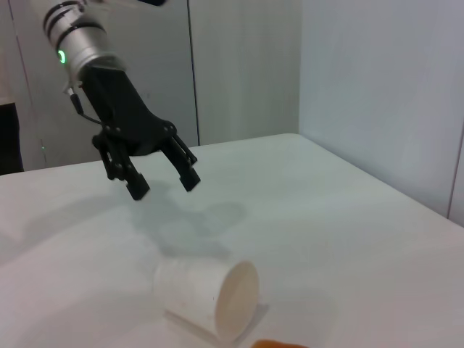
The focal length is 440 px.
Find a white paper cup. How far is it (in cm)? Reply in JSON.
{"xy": [213, 293], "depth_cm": 41.8}
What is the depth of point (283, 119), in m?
1.424
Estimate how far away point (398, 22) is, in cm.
70.8
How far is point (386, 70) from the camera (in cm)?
75.3
